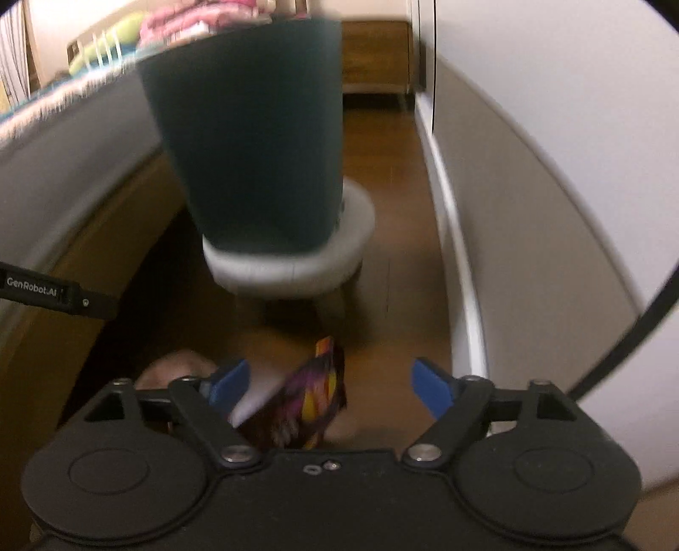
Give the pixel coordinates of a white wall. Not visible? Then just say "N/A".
(552, 170)
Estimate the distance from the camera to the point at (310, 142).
Approx. 27.7 cm.
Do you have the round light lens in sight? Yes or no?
No.
